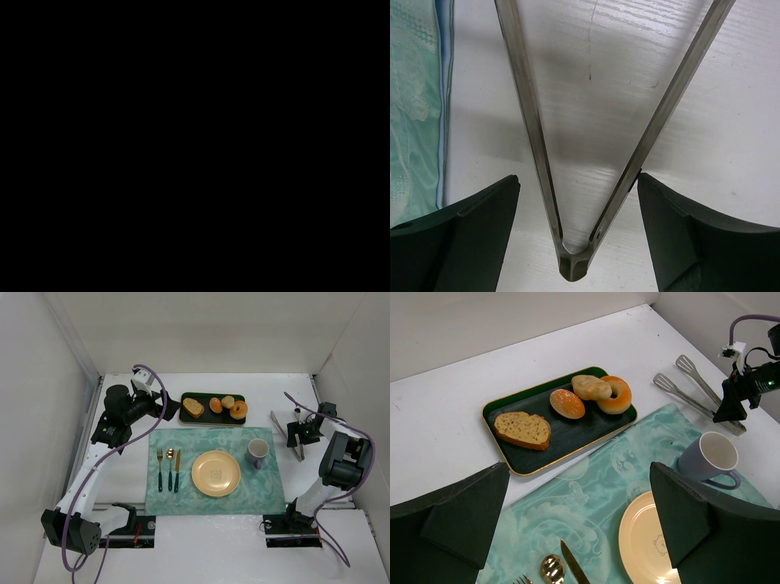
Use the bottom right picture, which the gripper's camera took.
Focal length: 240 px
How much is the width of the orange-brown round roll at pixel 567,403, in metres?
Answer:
0.054
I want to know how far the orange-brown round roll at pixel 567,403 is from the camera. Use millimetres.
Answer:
498
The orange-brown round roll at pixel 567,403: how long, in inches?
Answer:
3.3
